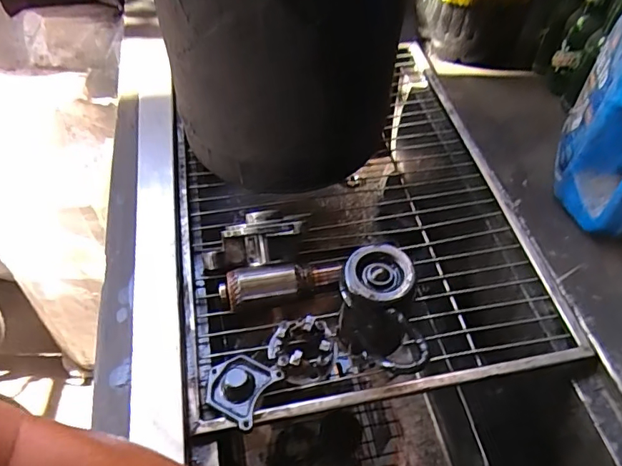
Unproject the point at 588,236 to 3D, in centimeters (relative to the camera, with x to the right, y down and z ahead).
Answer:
(34.7, 0.5, 61.2)

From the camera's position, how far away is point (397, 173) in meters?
0.690

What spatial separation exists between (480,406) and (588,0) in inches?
22.71

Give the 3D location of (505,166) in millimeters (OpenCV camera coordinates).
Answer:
(271, -93, 681)

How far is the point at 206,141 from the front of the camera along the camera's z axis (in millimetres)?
614

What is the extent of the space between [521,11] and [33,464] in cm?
83.1

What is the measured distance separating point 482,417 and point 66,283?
0.896 m

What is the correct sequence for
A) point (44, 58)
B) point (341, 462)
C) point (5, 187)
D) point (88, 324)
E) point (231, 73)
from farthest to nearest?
1. point (88, 324)
2. point (44, 58)
3. point (5, 187)
4. point (341, 462)
5. point (231, 73)

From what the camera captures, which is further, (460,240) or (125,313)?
(460,240)

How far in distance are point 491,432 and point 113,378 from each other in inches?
18.90

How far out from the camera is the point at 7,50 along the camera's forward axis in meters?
1.081

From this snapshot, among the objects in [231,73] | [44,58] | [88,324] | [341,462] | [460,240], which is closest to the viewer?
[231,73]

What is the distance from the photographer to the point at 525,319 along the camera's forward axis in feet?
1.835

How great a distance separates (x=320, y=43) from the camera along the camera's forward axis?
1.561 feet

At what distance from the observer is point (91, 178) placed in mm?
913

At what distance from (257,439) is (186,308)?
0.224 metres

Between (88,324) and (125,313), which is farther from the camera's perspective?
(88,324)

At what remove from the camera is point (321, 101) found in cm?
54.6

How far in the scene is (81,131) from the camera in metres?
0.928

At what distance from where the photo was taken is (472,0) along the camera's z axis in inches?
28.47

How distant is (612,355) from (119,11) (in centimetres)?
121.2

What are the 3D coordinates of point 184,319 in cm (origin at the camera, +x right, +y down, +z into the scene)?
(-14.0, 9.6, 54.3)

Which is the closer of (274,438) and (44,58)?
(274,438)
